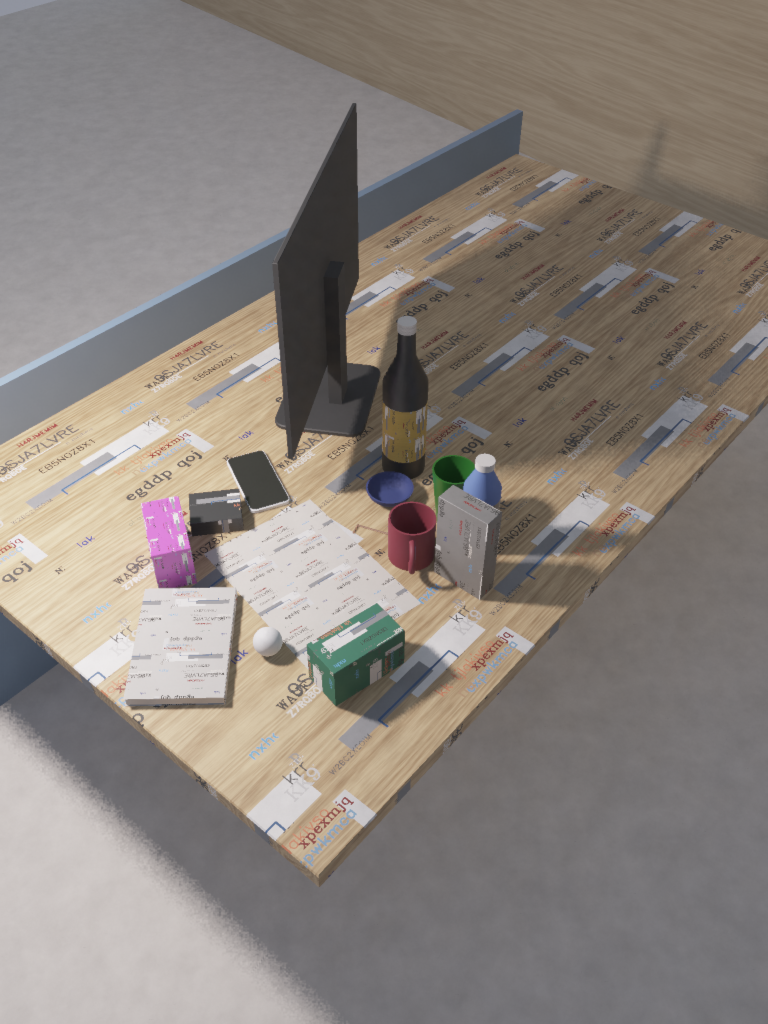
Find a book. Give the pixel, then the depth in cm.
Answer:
(182, 647), 141.9 cm

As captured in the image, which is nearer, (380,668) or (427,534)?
(380,668)

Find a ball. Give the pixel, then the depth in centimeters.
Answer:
[267,641], 140.1 centimeters

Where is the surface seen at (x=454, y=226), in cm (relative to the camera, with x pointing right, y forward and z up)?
(17.2, 237.3, 69.5)

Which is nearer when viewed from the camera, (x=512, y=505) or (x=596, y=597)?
(x=512, y=505)

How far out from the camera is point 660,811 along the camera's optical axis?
6.299ft

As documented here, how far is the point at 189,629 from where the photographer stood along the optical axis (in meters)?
1.443

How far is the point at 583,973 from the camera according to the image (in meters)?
1.697

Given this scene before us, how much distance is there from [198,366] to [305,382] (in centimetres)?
40.8

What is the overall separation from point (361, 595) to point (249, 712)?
265mm

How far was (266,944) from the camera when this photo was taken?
173.0cm

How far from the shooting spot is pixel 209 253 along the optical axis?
11.420ft

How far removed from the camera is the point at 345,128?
5.573ft

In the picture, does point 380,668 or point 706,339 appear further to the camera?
point 706,339

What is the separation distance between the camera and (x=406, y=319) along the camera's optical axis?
1530 millimetres

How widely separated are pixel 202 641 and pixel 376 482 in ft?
1.420

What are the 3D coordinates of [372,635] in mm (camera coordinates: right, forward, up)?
(-16, 1361, -173)

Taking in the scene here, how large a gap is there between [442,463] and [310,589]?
11.74 inches

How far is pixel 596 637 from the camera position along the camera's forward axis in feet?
7.328
